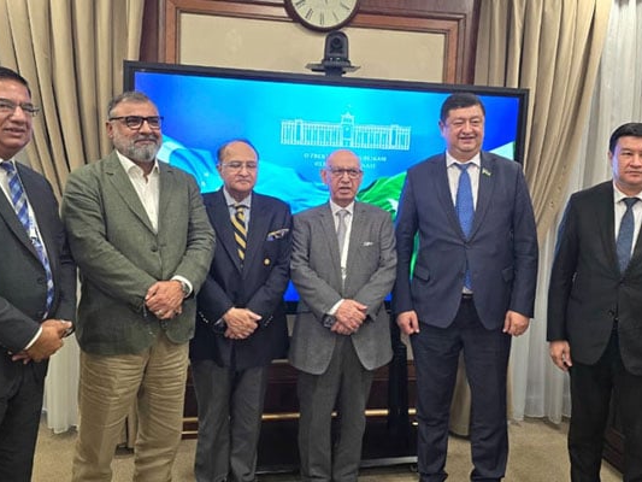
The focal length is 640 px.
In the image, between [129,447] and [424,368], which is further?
[129,447]

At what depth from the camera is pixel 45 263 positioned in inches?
76.1

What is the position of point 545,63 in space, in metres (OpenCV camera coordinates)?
(1.20, -0.96, 3.45)

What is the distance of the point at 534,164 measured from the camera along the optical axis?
3.49 m

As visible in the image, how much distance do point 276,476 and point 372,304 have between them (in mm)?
1037

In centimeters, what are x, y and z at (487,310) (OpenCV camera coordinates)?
(66, 28, 255)

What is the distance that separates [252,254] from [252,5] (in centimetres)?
148

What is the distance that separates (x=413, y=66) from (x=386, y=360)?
1.71m

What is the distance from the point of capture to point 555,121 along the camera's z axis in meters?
3.47

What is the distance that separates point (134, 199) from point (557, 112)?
2355 millimetres

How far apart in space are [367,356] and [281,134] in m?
1.18

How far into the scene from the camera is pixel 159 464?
7.94 feet

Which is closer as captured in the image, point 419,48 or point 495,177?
point 495,177

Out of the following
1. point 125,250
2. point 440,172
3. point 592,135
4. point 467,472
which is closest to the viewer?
point 125,250

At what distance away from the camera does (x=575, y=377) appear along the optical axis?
8.26 feet

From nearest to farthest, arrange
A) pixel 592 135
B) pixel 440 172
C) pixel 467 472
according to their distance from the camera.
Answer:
pixel 440 172
pixel 467 472
pixel 592 135

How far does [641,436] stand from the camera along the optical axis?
7.81ft

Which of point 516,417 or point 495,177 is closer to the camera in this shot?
point 495,177

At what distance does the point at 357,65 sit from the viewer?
135 inches

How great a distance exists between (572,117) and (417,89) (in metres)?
1.02

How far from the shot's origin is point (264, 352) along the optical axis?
262 centimetres

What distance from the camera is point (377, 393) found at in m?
3.64

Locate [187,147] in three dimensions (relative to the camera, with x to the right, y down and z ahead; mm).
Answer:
(-633, -442, 3005)
